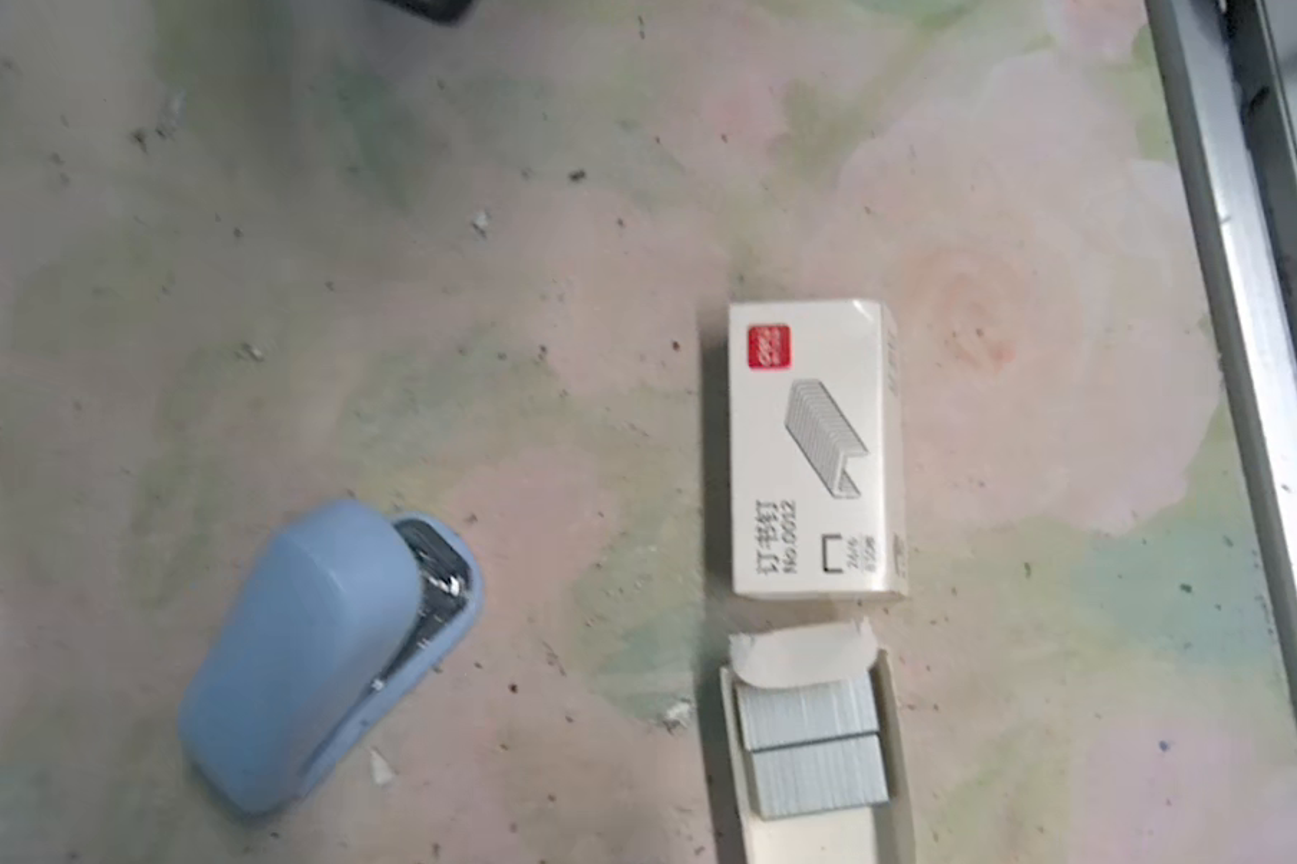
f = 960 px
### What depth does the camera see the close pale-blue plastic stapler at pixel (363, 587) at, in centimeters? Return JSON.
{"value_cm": 16.2}

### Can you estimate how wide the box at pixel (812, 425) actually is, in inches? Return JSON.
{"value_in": 1.3}

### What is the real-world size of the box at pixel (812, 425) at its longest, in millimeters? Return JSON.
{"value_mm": 55}

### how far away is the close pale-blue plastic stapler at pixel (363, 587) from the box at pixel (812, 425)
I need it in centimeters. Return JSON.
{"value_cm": 8.8}

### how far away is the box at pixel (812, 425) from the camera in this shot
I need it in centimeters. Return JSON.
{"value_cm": 18.8}

